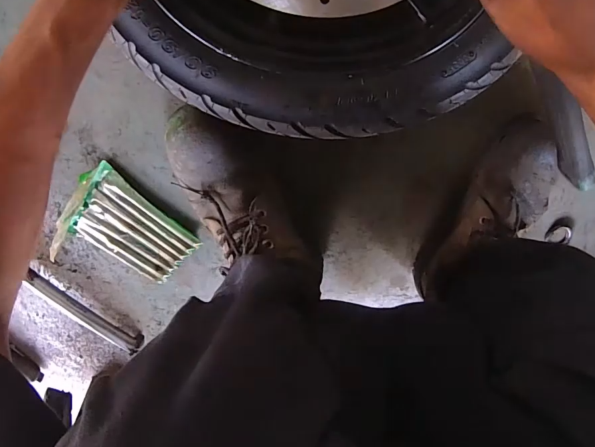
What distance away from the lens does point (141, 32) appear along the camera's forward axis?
29.8cm

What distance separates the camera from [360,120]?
346mm

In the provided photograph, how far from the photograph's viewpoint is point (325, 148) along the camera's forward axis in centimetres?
45.9

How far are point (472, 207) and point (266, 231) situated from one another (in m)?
0.238

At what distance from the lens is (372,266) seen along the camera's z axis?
57.4 centimetres

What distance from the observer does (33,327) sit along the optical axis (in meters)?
0.707

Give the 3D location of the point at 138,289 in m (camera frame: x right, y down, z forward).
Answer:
(-0.253, 0.107, 0.617)

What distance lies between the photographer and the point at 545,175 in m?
0.408

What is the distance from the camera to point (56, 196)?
0.518 meters

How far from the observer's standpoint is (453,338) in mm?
568

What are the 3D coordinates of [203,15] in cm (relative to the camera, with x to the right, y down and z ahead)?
(-7.6, -17.2, 30.3)

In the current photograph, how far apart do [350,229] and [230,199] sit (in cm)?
17.8

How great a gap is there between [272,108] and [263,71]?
0.034 m

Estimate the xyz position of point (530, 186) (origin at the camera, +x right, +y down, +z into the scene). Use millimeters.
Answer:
(269, -39, 417)

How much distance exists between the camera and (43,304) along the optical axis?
0.665 meters

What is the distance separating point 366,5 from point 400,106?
0.097 metres

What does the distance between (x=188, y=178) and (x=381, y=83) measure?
22.7cm
